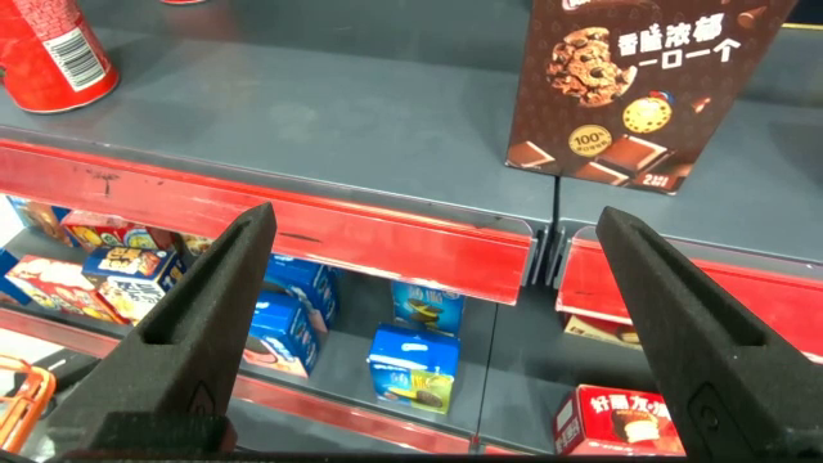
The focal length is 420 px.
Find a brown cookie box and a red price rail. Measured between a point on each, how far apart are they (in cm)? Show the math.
Brown cookie box: pixel (638, 84), depth ≈ 18.0 cm
Red price rail: pixel (385, 211), depth ≈ 22.8 cm
Gap across the image ≈ 12.4 cm
Depth gap = 22.8 − 18.0 = 4.8 cm
Total distance = √(gap across the image² + depth gap²) = √(12.4² + 4.8²) = 13.3 cm
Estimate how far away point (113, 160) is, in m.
0.26
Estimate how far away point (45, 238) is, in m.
0.77
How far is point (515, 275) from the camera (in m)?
0.22
